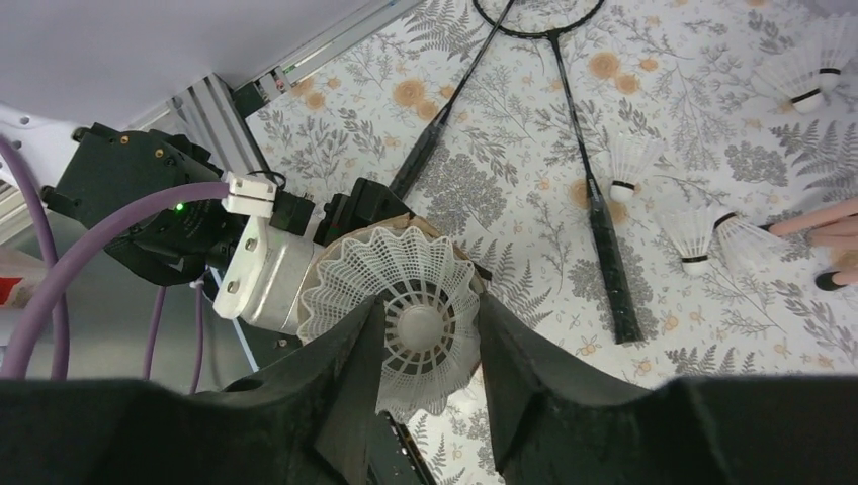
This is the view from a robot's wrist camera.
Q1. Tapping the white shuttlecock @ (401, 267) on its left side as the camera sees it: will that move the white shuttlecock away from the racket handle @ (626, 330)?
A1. no

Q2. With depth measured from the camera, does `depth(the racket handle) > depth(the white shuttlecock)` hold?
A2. yes

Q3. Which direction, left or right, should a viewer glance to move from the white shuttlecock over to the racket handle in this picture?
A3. right

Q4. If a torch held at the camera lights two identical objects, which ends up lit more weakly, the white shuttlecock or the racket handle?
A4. the racket handle

